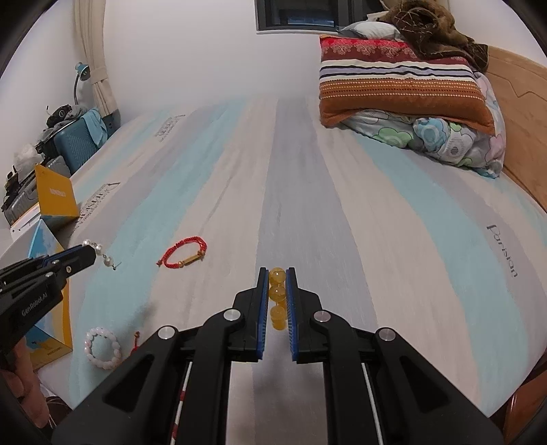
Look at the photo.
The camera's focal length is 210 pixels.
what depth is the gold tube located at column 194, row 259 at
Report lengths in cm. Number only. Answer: 28.5
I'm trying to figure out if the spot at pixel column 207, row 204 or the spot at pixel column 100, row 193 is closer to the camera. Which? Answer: spot at pixel column 207, row 204
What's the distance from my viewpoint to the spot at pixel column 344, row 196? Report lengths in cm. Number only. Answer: 39.9
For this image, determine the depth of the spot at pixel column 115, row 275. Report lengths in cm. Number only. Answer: 26.4
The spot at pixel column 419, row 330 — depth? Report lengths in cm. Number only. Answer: 19.4
